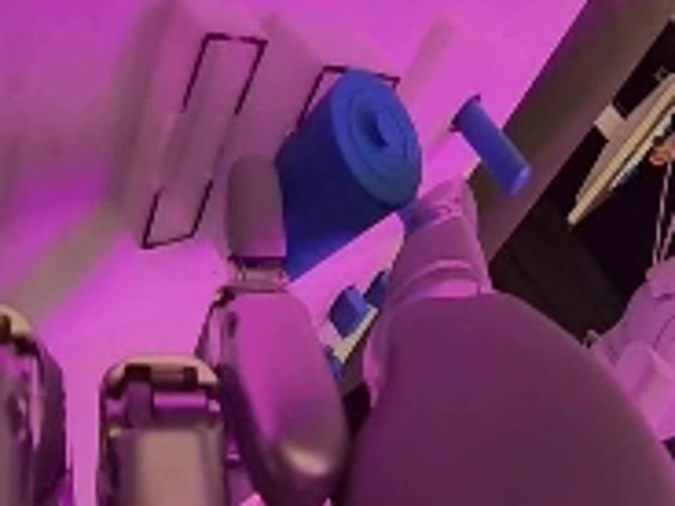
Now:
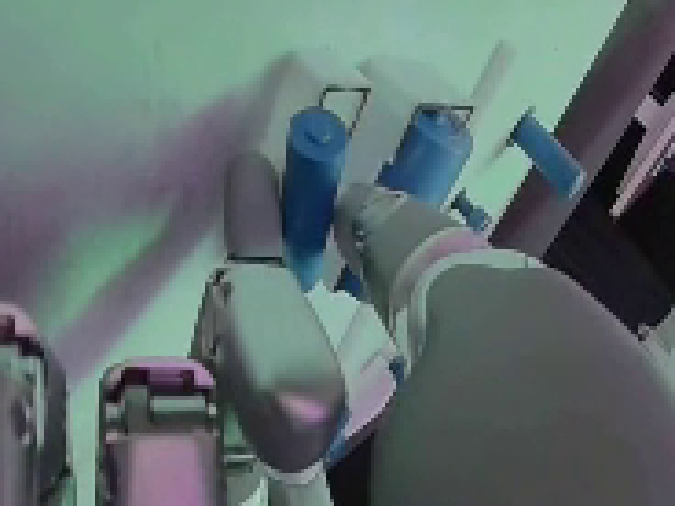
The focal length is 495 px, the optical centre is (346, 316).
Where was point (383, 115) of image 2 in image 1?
[284, 72]
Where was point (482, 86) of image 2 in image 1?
[418, 62]
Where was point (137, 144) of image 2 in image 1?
out of view
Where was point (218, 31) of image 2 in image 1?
out of view
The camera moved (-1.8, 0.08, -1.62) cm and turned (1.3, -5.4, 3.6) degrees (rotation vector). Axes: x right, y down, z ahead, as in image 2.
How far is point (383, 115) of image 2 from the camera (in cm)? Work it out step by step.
In image 1: (284, 72)
Lens distortion: too large to triangulate
Depth ~ 13.8 cm
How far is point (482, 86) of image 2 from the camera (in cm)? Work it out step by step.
In image 1: (418, 62)
Lens distortion: too large to triangulate
Depth ~ 20.1 cm
